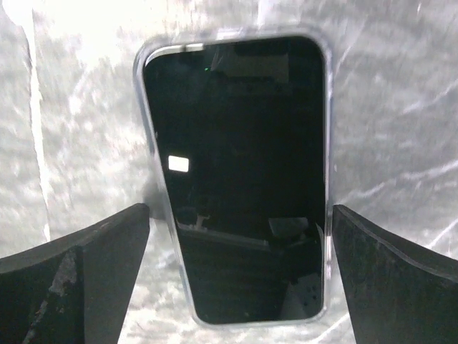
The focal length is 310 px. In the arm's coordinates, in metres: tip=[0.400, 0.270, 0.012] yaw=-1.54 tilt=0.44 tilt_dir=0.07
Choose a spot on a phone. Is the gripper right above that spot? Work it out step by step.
Phone: at (235, 99)
Where the gripper would land: (238, 207)
Gap right in the picture ≈ -0.001 m
Gap up in the picture ≈ 0.053 m
Picture right, in the arm's axes = (cos(yaw), sin(yaw)) = (cos(-1.54), sin(-1.54)) = (0.031, -1.000)
Picture up, in the arm's axes = (-sin(yaw), cos(yaw)) = (1.000, 0.031)
Move = gap right × picture right + gap up × picture up = -0.001 × (0.031, -1.000) + 0.053 × (1.000, 0.031) = (0.053, 0.003) m
New position = tip + move = (0.400, 0.270) + (0.053, 0.003) = (0.453, 0.273) m
Distance to move = √(0.053² + 0.003²) = 0.053 m
Lined up (within 0.02 m)? 0.053 ≥ 0.02, so no
